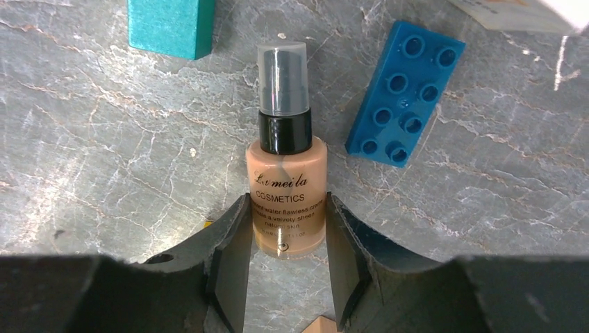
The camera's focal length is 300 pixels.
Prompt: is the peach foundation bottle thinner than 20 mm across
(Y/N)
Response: N

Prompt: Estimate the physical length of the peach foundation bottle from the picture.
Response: 93 mm

